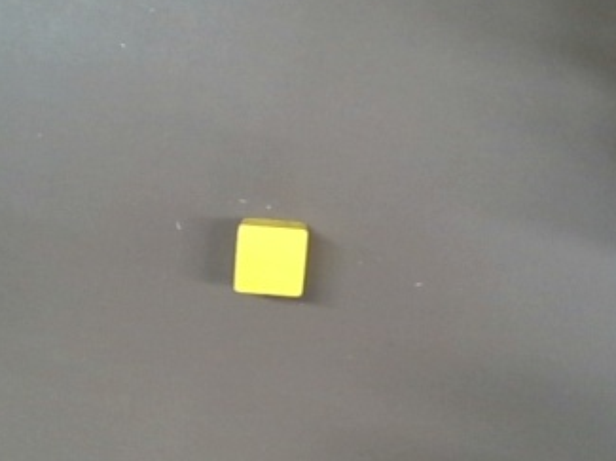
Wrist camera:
Estimate the yellow block's real width, not how big it looks in the image. Use centimetres. Just the number.
Answer:
5.1
camera to the yellow block distance pls
Use centimetres. Just the number.
Answer:
53.1
